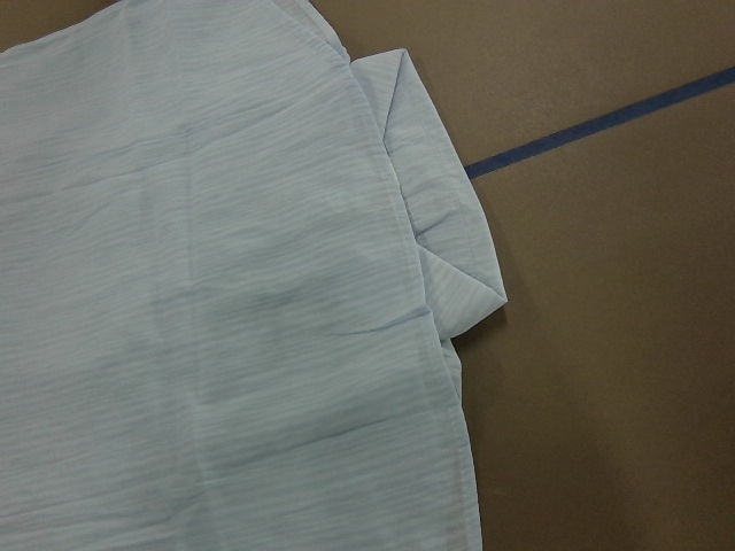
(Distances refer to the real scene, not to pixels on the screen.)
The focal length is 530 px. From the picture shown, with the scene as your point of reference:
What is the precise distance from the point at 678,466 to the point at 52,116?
521 mm

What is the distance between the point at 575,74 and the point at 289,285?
228mm

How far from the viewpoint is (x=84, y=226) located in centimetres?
40.3

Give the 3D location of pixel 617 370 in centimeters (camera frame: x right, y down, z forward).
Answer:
(12.9, 5.0, 27.5)

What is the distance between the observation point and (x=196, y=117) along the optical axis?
413 millimetres

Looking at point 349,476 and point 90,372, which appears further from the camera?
point 90,372

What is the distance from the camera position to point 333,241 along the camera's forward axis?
0.34 metres

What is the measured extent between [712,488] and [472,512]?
113 mm

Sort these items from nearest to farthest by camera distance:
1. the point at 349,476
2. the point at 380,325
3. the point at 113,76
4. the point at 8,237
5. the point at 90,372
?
the point at 349,476 → the point at 380,325 → the point at 90,372 → the point at 8,237 → the point at 113,76

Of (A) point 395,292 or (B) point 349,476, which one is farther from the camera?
(A) point 395,292

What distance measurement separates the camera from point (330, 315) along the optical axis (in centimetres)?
32.6

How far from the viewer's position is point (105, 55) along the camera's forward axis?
1.523ft

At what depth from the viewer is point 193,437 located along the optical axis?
321 millimetres

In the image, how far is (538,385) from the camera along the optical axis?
0.930 ft

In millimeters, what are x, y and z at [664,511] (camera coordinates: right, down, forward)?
(140, 112, 250)

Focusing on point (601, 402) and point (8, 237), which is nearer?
point (601, 402)

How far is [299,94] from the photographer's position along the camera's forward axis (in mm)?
394

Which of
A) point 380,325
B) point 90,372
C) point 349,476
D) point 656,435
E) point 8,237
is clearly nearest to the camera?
point 656,435

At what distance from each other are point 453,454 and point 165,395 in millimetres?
182

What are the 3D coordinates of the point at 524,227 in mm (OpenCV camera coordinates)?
(92, -27, 314)

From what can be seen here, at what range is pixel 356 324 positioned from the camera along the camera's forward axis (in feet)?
1.04

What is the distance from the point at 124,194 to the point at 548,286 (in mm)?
313

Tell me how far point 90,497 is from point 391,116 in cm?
31.0
